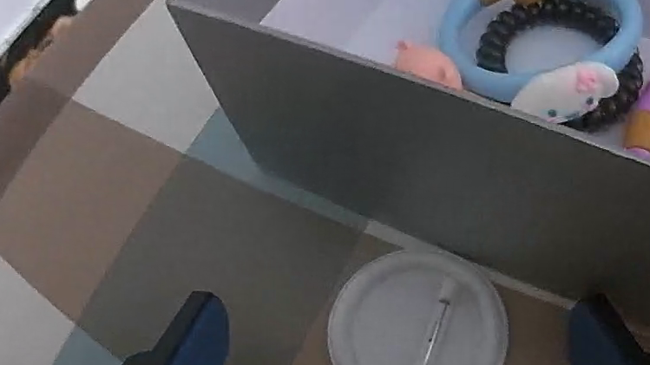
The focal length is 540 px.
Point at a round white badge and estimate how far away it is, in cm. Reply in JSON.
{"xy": [417, 337], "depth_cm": 11.9}
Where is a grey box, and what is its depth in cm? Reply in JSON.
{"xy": [457, 161], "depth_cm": 9.3}
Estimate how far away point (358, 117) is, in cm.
9.8
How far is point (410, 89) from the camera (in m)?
0.083
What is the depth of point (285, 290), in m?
0.131
